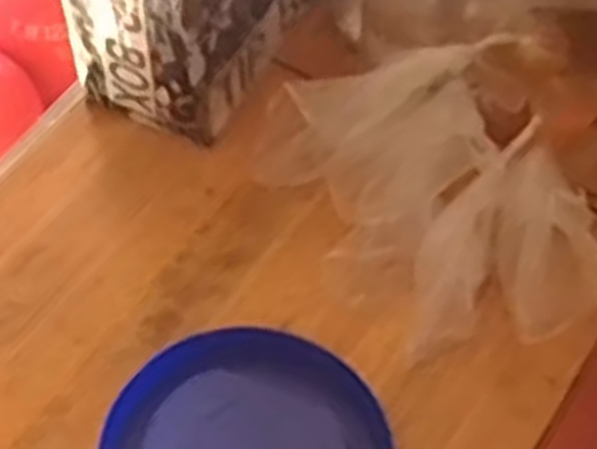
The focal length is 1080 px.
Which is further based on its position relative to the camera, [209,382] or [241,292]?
[241,292]

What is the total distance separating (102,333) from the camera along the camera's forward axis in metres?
0.682

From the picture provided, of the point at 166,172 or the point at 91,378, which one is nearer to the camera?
the point at 91,378

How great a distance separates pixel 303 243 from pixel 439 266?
93 millimetres

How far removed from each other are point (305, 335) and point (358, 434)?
0.079 metres

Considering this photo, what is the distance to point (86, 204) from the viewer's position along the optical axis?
0.737 meters

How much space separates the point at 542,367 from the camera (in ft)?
2.169

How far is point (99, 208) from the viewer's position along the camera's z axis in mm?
736

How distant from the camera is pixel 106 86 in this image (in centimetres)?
74.3

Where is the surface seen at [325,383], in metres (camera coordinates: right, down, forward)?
(0.015, 0.091, 0.632)

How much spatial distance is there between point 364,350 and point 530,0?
0.250m

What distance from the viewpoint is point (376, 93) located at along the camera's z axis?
700 millimetres

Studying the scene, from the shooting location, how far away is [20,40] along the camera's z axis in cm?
145.2

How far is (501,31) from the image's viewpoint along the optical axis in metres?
0.744

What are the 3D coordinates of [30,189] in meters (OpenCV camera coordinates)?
(-0.188, -0.024, 0.743)

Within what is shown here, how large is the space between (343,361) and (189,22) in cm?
22.5

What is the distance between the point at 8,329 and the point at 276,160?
20.4 cm

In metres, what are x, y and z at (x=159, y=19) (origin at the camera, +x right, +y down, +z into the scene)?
(-0.086, -0.127, 0.661)

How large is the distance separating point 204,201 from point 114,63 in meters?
0.113

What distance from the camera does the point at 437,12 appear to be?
2.429ft

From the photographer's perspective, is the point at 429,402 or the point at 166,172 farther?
the point at 166,172
